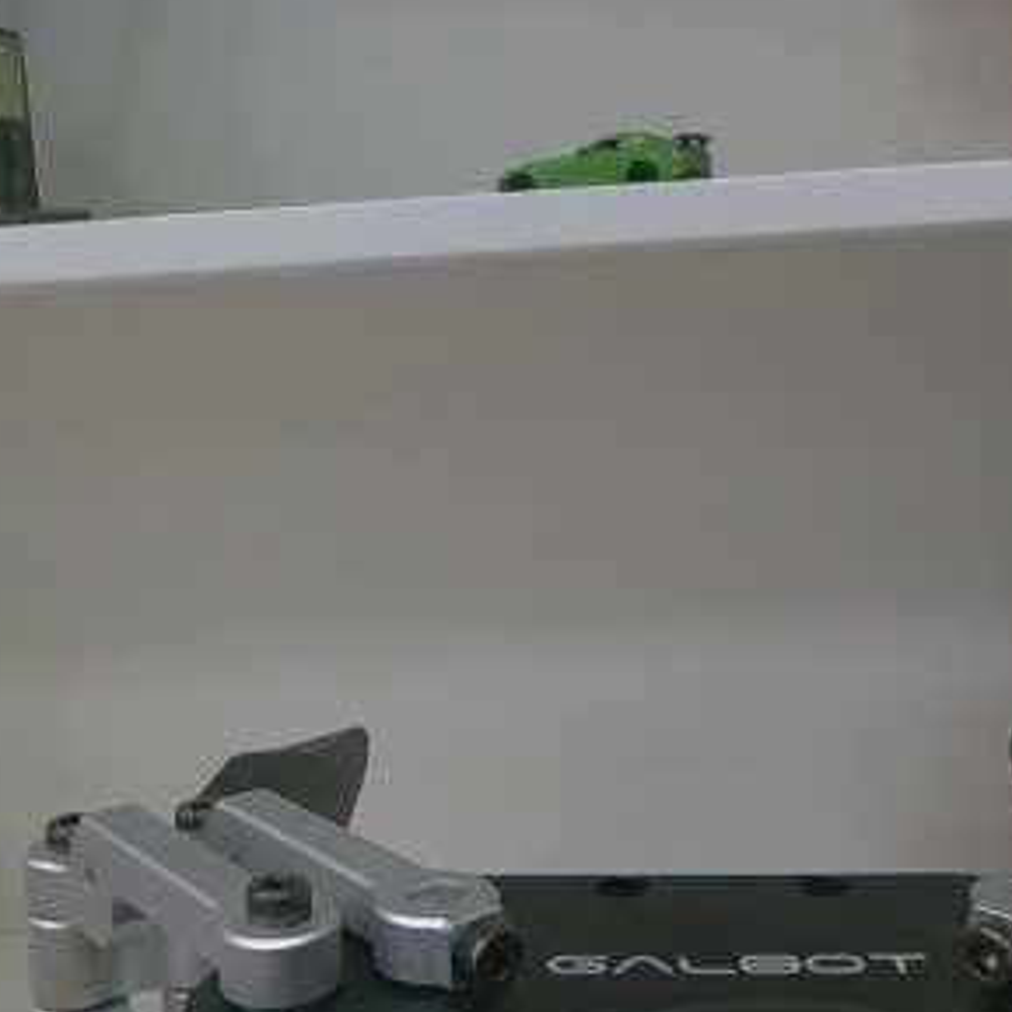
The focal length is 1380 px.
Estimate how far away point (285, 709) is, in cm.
69.5
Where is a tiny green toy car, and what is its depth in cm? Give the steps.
Location: (628, 155)
Edge pixels: (522, 166), (707, 154)
Apparent span = sqrt((707 - 522)^2 + (166 - 154)^2) = 185 px
True span: about 7.0 cm
Distance = focal length * true span / apparent span = 1380 * 7.0 / 185 = 52.2 cm
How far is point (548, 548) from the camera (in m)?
0.68
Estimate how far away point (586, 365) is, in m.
0.67
